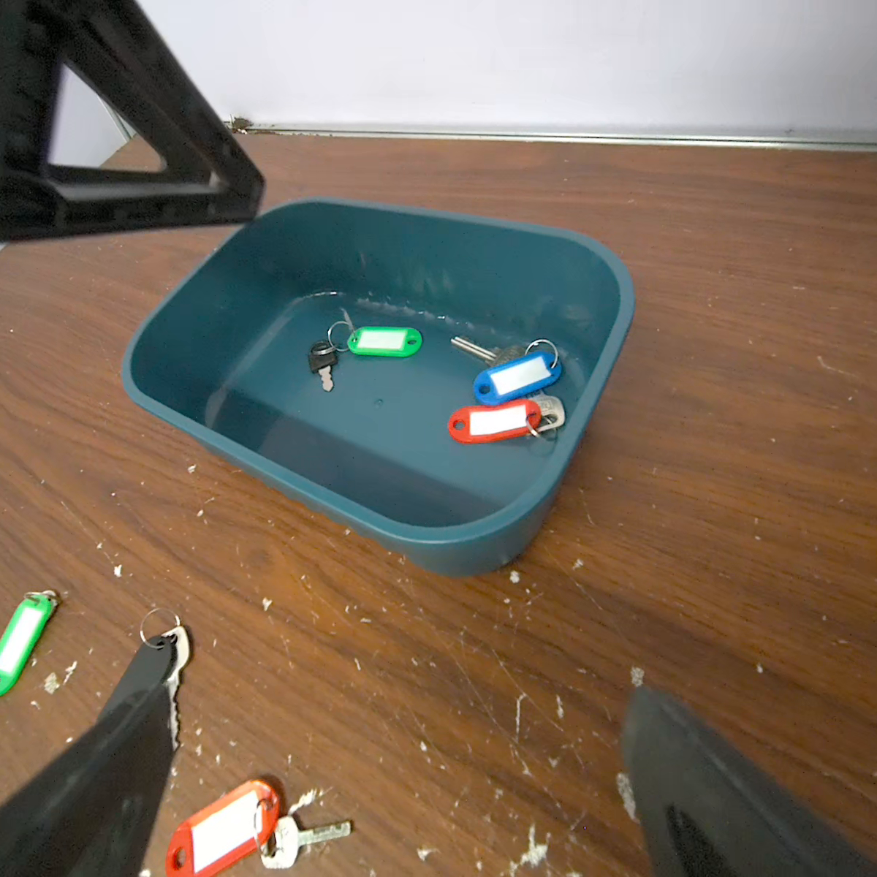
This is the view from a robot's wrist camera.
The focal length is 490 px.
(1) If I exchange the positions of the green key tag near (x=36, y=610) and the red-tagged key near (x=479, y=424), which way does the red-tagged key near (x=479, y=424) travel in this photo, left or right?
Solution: Left
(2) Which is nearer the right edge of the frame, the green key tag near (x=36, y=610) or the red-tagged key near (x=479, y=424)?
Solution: The red-tagged key
